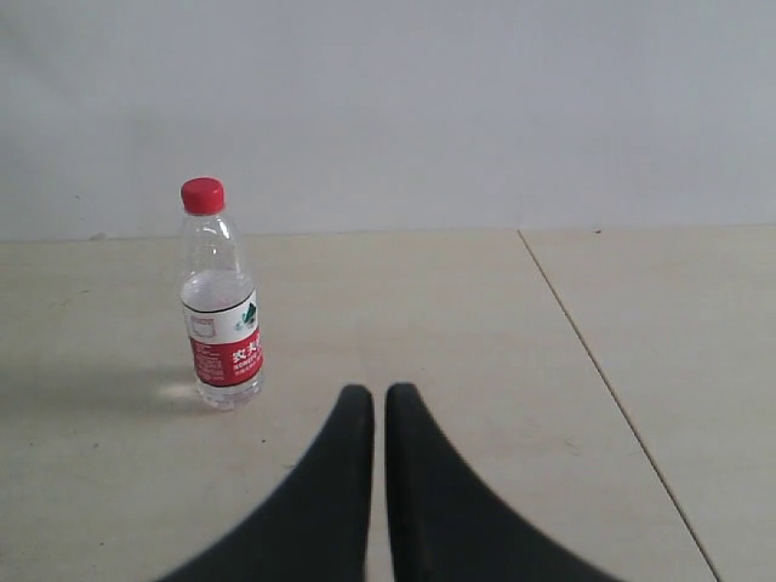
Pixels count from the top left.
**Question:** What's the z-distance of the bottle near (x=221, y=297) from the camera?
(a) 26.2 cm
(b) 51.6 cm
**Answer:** b

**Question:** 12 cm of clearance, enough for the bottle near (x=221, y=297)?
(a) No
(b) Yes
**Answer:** b

